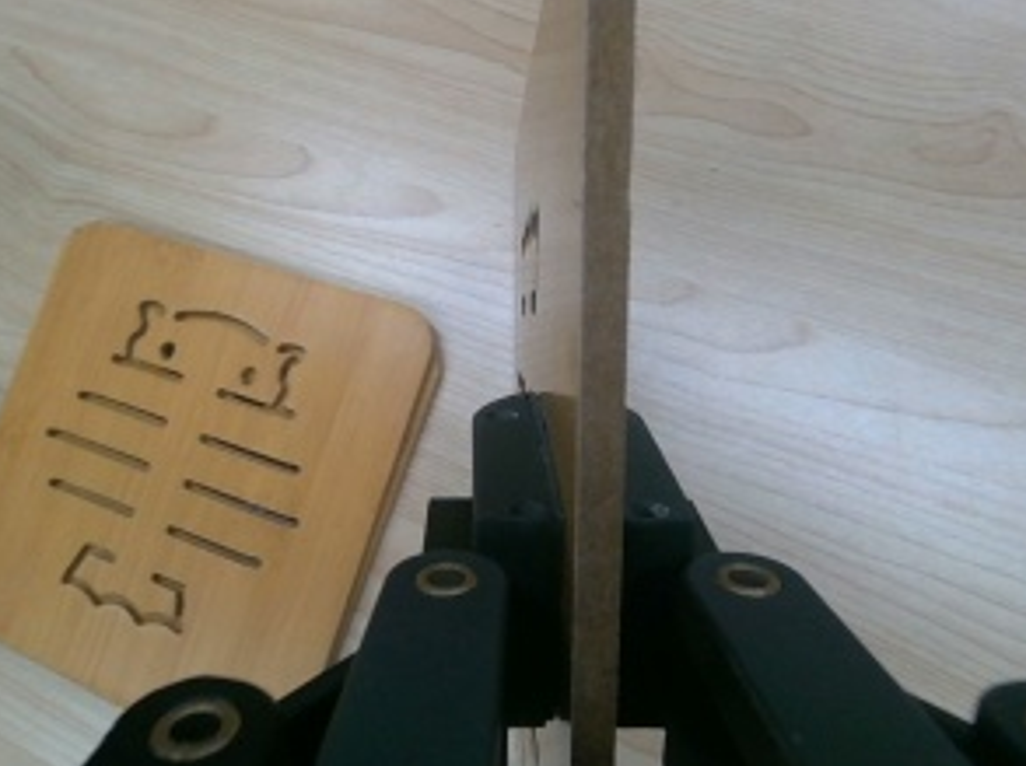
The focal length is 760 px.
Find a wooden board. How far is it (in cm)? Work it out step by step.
Location: (166, 529)
Endpoints: (105, 692), (268, 268)
Apparent size = sqrt((268 - 105)**2 + (692 - 268)**2) = 454 px
Real size ~ 13.9 cm
Depth = focal length * real size / apparent size = 760 * 13.9 / 454 = 23.3 cm
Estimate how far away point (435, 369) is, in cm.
22.9
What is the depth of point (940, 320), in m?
0.20
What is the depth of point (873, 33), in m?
0.22
